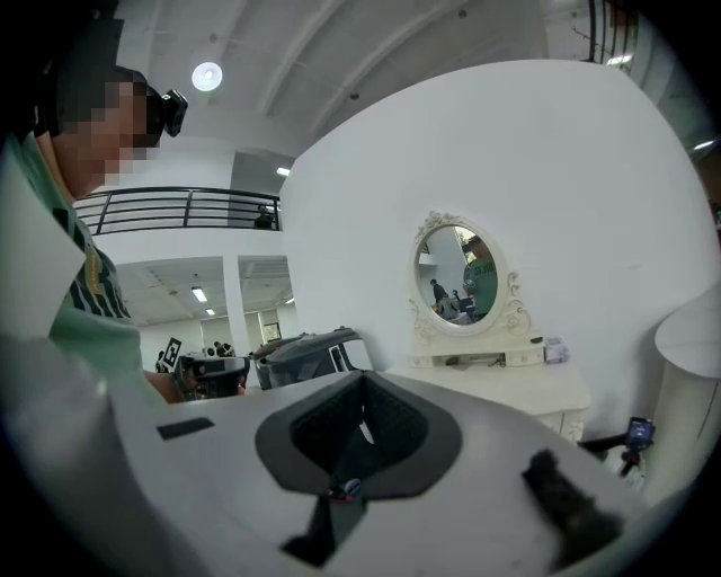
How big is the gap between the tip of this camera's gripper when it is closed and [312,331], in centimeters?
224.5

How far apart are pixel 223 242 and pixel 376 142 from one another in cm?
247.4

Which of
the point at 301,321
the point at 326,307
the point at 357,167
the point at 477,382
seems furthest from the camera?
the point at 301,321

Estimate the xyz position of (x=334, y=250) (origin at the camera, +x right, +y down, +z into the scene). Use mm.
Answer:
(-291, -390, 1676)

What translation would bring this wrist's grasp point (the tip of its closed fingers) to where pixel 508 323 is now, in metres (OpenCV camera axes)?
(0.722, 0.117, 0.567)

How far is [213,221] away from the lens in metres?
2.36

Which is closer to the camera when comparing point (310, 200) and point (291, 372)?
point (291, 372)

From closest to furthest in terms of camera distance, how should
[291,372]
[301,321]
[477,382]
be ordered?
[477,382]
[291,372]
[301,321]

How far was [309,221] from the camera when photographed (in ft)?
6.68

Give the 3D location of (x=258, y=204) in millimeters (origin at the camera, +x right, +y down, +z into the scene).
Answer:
(-2041, -1662, 2819)

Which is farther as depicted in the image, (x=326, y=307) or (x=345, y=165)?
(x=326, y=307)

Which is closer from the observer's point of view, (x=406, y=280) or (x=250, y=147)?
(x=406, y=280)

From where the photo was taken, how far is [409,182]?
999mm

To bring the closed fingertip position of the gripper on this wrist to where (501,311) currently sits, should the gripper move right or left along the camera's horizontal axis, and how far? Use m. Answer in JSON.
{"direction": "right", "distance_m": 0.693}

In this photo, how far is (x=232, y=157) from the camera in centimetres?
280.6

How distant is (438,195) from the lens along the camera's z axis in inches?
34.41

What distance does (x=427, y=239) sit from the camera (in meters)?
0.98

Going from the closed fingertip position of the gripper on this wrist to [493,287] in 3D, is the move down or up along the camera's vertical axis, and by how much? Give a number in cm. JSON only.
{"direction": "up", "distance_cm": 6.0}

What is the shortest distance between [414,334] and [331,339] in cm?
54.2

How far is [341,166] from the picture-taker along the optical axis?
148.9 cm

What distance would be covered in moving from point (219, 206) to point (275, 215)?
44.69 inches

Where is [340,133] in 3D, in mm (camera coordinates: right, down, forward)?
(-243, -1720, 1477)

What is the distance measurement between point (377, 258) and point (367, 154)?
922 mm

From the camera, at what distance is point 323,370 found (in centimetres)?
93.5

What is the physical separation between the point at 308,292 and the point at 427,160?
1924 mm

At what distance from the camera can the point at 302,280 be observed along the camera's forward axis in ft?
7.51

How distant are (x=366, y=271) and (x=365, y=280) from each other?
7.6cm
